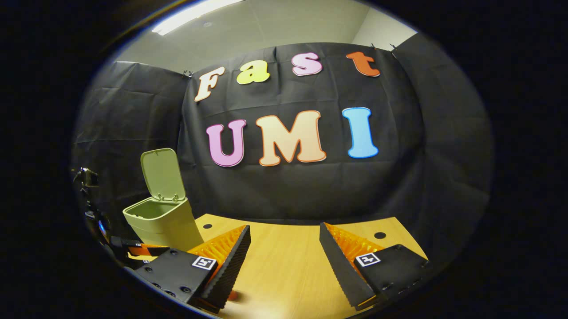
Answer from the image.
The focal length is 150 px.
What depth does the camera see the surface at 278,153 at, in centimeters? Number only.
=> 79.9
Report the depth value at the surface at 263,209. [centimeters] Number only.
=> 88.5
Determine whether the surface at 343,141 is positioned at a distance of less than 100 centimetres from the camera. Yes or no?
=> Yes.
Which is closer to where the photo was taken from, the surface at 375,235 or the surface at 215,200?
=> surface at 375,235
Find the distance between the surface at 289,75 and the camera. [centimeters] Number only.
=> 71.8
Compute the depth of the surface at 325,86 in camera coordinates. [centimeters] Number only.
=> 65.8
